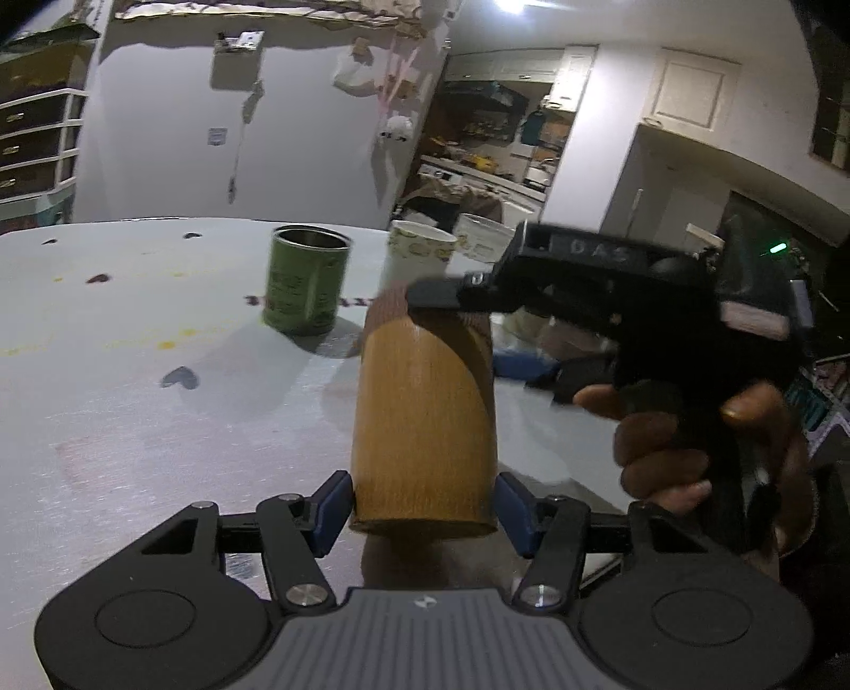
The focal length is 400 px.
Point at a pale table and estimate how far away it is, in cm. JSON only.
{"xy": [133, 414], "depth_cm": 20.2}
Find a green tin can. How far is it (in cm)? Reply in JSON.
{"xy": [307, 287], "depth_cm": 31.2}
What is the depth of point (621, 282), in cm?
12.8
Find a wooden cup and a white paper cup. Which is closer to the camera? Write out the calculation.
Wooden cup: pixel (425, 420), depth ≈ 14.2 cm
White paper cup: pixel (420, 258), depth ≈ 34.7 cm
Depths: 14.2 < 34.7
Closer to the camera: wooden cup
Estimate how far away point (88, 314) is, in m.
0.265
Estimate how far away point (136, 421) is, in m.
0.200
